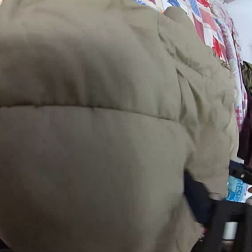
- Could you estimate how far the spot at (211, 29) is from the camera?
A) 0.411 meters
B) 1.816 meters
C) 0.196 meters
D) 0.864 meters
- A
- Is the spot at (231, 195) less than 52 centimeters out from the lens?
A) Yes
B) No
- B
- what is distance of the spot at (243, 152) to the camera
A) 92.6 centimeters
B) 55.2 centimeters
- B
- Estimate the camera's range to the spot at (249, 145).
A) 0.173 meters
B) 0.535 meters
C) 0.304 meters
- B
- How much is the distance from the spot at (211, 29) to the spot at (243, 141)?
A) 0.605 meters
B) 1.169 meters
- A
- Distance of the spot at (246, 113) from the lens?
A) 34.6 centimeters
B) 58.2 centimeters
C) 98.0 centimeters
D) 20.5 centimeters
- B
